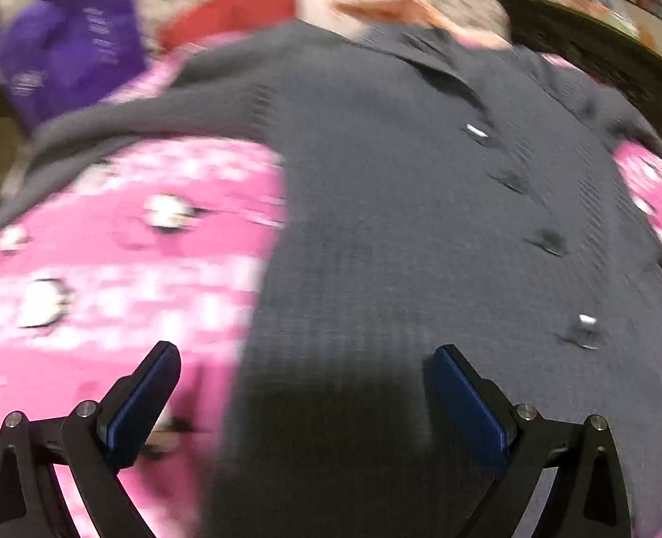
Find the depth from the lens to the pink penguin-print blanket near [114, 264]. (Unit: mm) 170 mm.
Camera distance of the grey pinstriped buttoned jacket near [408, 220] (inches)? 7 in.
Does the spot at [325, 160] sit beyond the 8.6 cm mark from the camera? Yes.
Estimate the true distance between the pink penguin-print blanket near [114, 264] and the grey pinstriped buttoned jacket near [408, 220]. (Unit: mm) 200 mm.
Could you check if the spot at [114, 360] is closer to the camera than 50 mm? No.
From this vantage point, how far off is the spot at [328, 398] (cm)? 12 cm.
